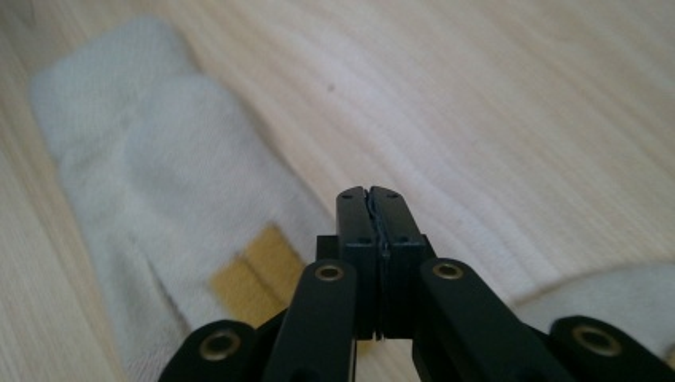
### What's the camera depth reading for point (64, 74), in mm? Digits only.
164

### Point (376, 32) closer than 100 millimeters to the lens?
No.

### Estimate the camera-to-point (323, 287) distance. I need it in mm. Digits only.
65

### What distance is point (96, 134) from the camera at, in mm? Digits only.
156

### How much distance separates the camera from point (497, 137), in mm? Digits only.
169

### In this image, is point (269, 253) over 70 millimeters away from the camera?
Yes.

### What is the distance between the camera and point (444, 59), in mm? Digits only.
182

